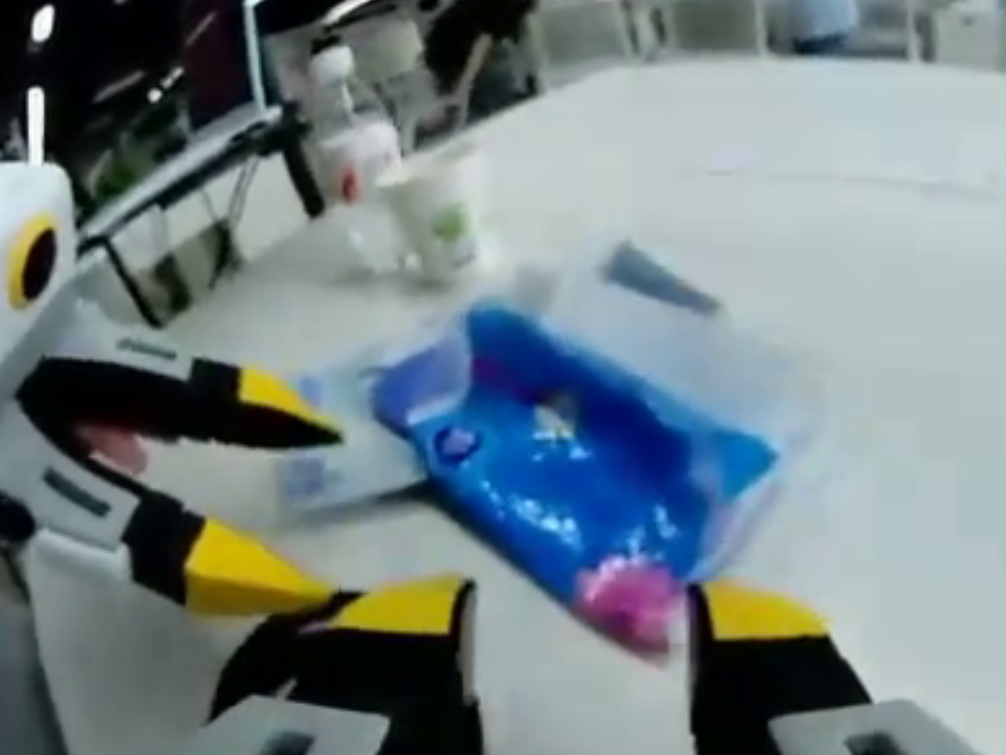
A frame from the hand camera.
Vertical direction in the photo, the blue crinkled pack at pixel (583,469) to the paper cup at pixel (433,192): up.
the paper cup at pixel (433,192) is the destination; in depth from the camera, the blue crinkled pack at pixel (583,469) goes farther
